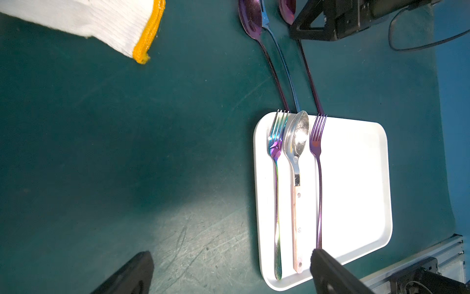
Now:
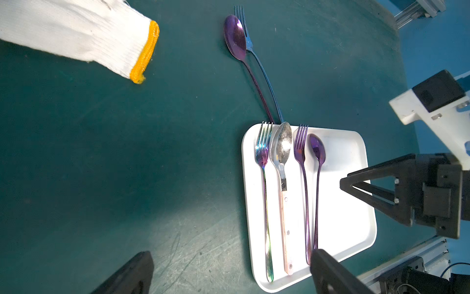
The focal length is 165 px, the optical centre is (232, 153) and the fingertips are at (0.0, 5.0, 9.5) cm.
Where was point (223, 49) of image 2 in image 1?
[237, 26]
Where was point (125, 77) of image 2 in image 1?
[127, 56]
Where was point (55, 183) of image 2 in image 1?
[55, 172]
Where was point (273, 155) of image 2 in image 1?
[287, 148]
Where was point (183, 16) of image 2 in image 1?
out of view
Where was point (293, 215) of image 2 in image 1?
[306, 212]
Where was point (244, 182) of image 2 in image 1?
[255, 175]
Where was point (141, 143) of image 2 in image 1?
[145, 131]
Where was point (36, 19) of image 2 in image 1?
out of view
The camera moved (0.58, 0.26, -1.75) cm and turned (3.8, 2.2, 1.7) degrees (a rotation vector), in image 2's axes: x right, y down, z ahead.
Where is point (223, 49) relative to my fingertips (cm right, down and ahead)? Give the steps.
In image 1: (237, 26)
Lens distortion: small
Corrected for the turn = (237, 26) rotated by (-3.8, -2.2, -1.7) degrees = (227, 43)
Parallax in y = 43 - 49 = -6 px, too small to triangulate
Depth ≈ 24.4 cm
Right of the camera ≈ -1.4 cm
Down from the camera ≈ -14.4 cm
From the fingertips = (right, down, depth) - fingertips = (-1.4, -14.4, 24.4) - (0.0, 5.0, 9.5) = (-1.4, -19.4, 14.9) cm
Between the fingers? no
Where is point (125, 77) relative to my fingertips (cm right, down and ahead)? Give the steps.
In image 1: (127, 56)
Lens distortion: small
Corrected for the turn = (127, 56) rotated by (-3.8, -2.2, -1.7) degrees = (119, 71)
Parallax in x = 119 - 125 = -6 px, too small to triangulate
Depth ≈ 18.4 cm
Right of the camera ≈ -12.1 cm
Down from the camera ≈ -8.0 cm
From the fingertips = (right, down, depth) - fingertips = (-12.1, -8.0, 18.4) - (0.0, 5.0, 9.5) = (-12.1, -13.0, 8.9) cm
Between the fingers? no
